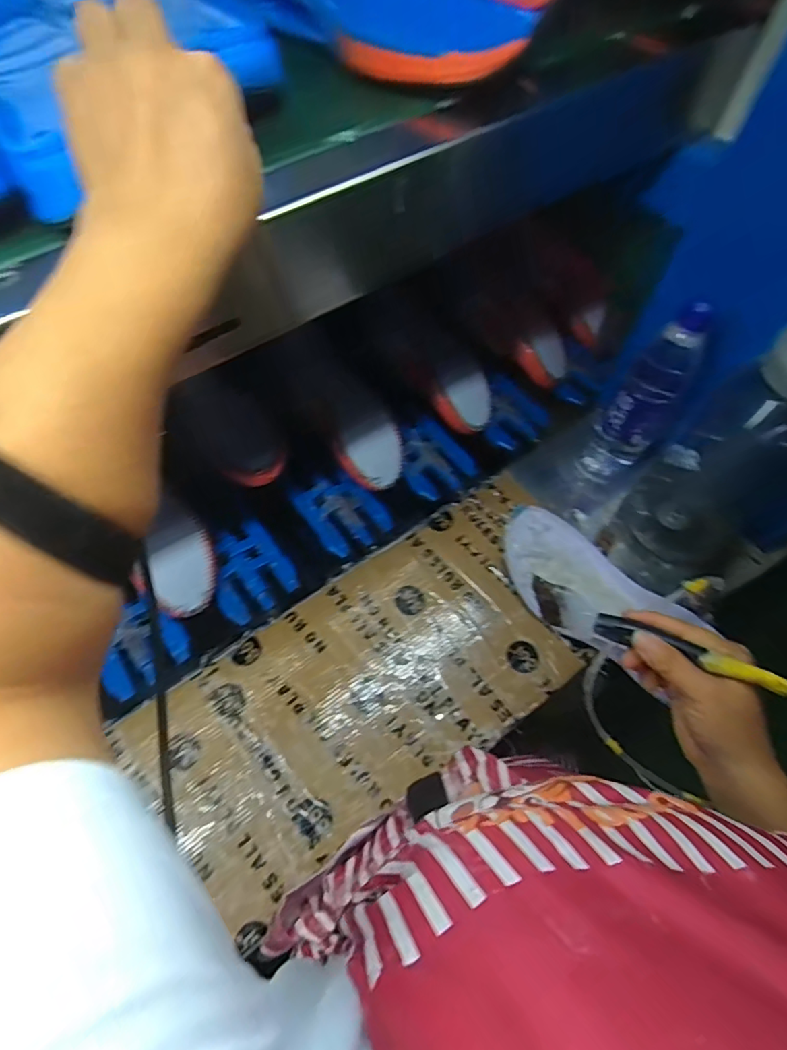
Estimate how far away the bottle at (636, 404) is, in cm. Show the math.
Edge pixels: (709, 305), (590, 482)
True span ≈ 25.0 cm
Span in pixels = √((709 - 590)² + (482 - 305)²) = 213 px
Focal length ≈ 530 px
Distance = focal length · true span / span in pixels = 530 · 25.0 / 213 = 62.2 cm
